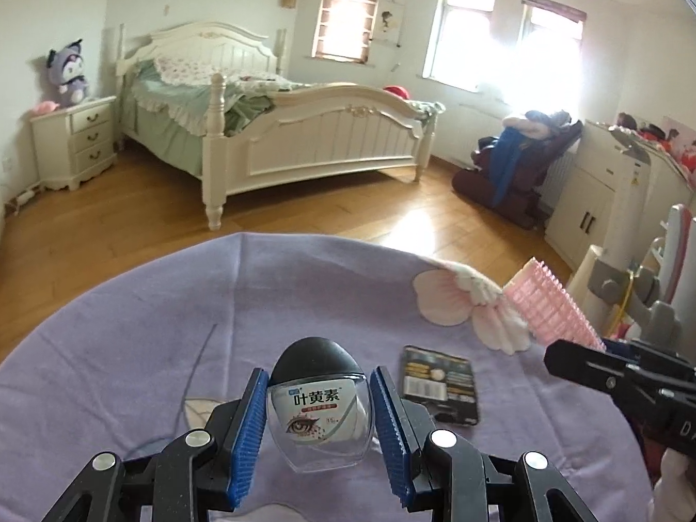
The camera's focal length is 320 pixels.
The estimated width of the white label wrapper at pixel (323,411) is 31 millimeters.
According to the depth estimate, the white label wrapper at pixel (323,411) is 106 millimeters from the camera.
